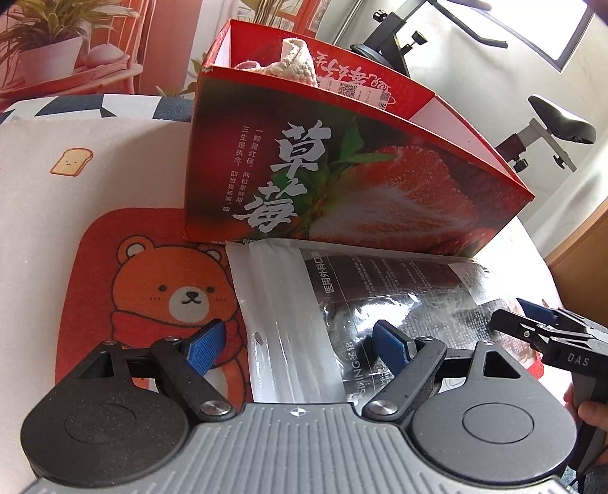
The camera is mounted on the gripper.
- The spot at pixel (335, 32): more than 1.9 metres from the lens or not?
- No.
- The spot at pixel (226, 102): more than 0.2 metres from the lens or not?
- No.
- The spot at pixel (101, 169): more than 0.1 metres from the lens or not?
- Yes.
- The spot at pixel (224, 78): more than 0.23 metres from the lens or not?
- No.
